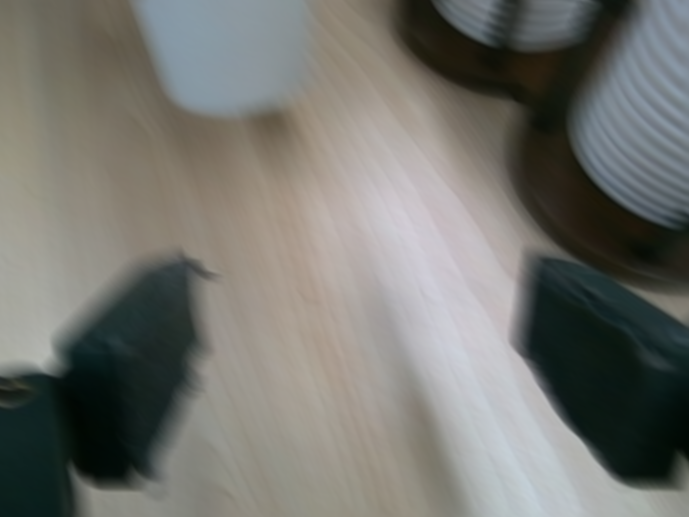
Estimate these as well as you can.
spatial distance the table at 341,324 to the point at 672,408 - 4.6 inches
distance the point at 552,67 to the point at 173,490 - 8.8 inches
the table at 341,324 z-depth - 6.9 inches
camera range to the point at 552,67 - 8.0 inches
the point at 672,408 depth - 2.7 inches
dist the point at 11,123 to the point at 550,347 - 10.2 inches
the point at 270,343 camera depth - 6.8 inches
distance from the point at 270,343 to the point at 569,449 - 4.2 inches
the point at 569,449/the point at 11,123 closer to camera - the point at 569,449
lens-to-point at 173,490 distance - 6.1 inches
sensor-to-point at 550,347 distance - 3.6 inches
